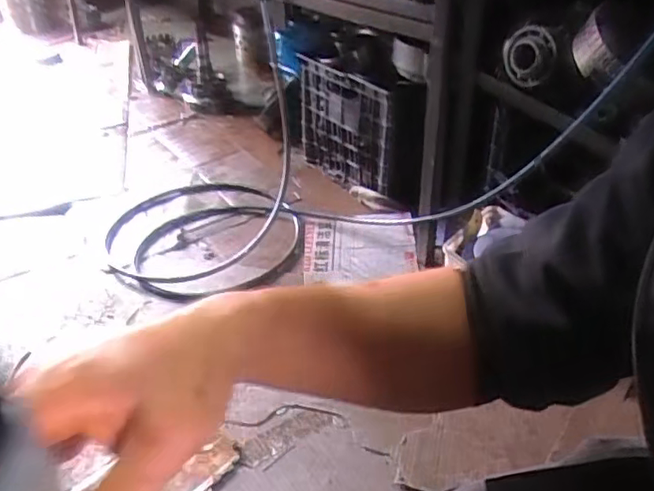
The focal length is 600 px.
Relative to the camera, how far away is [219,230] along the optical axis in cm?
129.9

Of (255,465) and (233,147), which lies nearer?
(255,465)

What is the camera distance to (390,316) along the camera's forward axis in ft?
1.267

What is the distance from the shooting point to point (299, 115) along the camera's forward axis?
1.420 metres

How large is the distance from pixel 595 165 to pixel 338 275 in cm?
54.2

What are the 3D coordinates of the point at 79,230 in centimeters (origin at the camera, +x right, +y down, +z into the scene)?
(-54.1, -3.4, 133.7)

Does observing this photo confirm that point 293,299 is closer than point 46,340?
Yes

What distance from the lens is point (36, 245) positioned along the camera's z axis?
1302 mm

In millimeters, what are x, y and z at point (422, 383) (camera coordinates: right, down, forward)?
(65, 93, 403)

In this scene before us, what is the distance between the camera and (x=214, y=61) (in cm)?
204.1

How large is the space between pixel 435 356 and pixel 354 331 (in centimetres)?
7.0

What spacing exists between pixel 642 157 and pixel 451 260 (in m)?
0.796

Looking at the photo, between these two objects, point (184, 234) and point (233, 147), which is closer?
point (184, 234)

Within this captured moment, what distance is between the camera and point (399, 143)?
1.252 meters

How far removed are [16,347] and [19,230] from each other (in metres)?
0.363

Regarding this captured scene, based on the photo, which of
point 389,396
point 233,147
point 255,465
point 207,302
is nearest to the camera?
point 207,302

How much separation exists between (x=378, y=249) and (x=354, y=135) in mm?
271

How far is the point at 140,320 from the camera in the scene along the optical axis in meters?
1.112

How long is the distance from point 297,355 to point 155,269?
945 mm

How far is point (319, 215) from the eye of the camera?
129.5 cm

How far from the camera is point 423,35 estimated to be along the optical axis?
985 mm

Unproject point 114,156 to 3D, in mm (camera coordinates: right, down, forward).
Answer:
(-545, -229, 1565)

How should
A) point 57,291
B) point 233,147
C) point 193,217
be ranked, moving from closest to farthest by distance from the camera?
point 57,291 → point 193,217 → point 233,147
